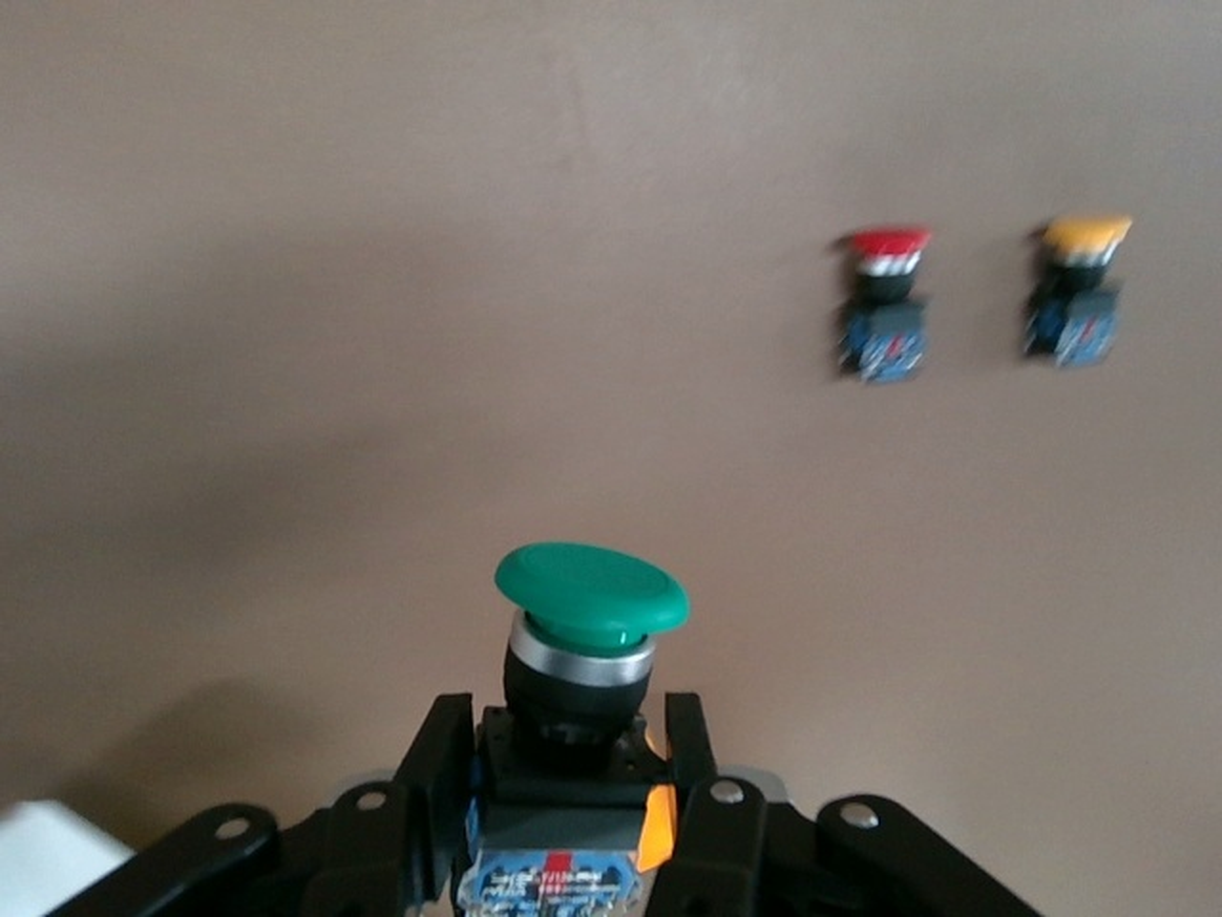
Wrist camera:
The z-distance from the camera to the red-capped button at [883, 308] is 38.7 centimeters.
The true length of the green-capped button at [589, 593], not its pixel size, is 3.5 centimeters.
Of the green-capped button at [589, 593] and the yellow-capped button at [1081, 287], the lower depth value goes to the green-capped button.
